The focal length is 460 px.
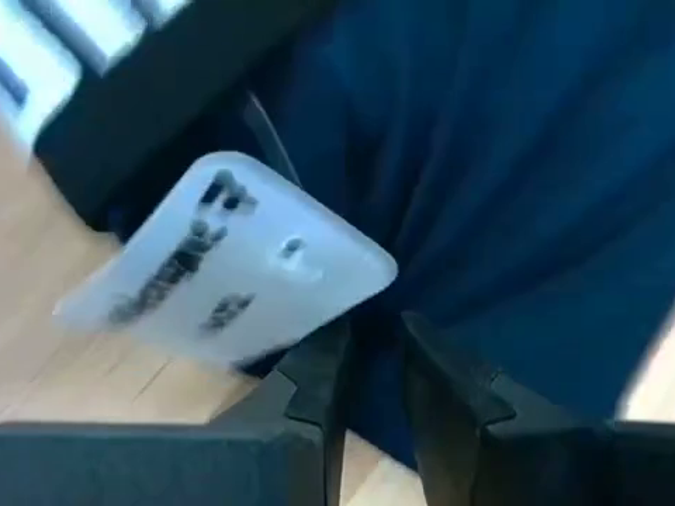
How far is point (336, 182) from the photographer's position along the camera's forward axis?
10.1 centimetres

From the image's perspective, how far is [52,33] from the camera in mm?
83

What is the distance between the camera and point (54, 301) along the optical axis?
9.2cm

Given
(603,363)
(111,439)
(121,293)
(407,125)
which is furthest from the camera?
(603,363)

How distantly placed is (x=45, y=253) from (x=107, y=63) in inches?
1.54

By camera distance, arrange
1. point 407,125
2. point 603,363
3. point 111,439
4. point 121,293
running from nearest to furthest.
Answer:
point 111,439, point 121,293, point 407,125, point 603,363

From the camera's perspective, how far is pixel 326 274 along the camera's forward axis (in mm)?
91

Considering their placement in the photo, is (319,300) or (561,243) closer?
(319,300)

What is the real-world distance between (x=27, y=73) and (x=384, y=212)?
0.075 meters

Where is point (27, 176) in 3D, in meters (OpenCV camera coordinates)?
(-0.061, -0.015, 0.089)

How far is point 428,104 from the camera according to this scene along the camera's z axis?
0.107 meters

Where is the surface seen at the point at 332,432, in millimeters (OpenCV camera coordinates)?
(-1, 25, 64)

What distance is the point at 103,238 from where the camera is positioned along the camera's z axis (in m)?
0.091

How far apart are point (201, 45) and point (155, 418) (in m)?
0.080

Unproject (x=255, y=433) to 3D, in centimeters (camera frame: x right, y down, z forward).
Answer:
(-0.6, 1.4, 3.6)

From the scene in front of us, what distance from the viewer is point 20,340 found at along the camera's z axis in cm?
9.0

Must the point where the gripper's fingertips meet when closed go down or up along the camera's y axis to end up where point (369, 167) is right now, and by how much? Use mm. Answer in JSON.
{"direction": "up", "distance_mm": 39}

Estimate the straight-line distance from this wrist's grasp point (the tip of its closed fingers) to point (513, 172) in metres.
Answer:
0.055

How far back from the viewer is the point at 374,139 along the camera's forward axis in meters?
0.103

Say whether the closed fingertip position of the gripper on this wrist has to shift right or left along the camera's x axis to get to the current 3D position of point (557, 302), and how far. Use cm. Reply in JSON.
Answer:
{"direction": "right", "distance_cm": 5.1}

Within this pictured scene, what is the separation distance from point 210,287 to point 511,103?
0.286 feet

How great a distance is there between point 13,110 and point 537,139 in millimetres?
118

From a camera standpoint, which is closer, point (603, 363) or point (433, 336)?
point (433, 336)

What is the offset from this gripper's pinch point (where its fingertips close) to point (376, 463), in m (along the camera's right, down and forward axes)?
(0.000, 0.035, 0.010)

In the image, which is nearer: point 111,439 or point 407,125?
point 111,439

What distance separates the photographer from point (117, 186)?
0.086 meters

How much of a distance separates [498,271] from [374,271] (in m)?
0.041
